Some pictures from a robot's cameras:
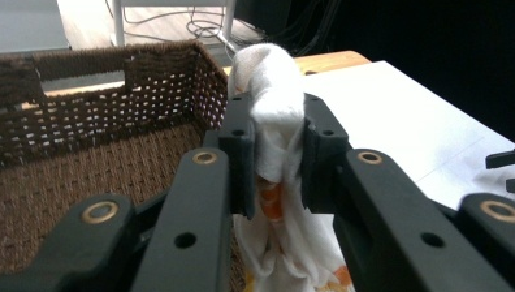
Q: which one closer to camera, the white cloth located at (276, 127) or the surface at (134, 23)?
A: The white cloth located at (276, 127) is the nearer one.
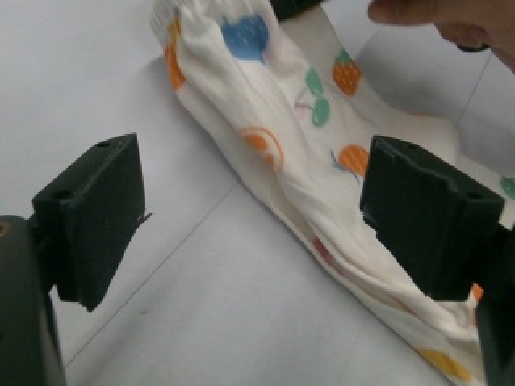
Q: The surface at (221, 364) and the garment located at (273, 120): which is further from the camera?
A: That's the garment located at (273, 120).
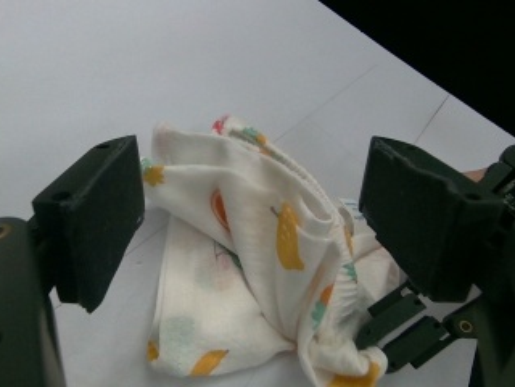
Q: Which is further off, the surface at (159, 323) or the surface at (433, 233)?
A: I think the surface at (159, 323).
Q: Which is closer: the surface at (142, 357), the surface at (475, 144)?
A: The surface at (142, 357) is closer.
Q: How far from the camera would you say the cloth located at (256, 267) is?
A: Roughly 182 mm from the viewpoint.
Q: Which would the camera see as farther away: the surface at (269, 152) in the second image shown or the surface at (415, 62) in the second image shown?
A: The surface at (415, 62) in the second image shown is further away.
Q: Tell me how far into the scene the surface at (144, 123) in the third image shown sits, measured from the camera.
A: 245 mm or so.
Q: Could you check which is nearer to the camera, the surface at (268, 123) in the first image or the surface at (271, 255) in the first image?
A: That would be the surface at (268, 123) in the first image.
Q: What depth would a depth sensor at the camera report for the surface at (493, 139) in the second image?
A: It's about 284 mm away.
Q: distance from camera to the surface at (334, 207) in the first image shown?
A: 90 mm.
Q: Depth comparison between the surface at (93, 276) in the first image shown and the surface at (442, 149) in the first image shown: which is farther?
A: The surface at (442, 149) in the first image shown, by depth.
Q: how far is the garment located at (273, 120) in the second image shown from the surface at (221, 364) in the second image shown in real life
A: 113 mm or so.
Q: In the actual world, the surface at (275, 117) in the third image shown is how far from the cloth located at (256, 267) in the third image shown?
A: Approximately 167 mm.
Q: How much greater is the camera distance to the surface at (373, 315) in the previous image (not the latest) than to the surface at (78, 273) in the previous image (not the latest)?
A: I'd say 103 mm.
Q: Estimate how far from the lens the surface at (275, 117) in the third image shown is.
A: 311 mm.
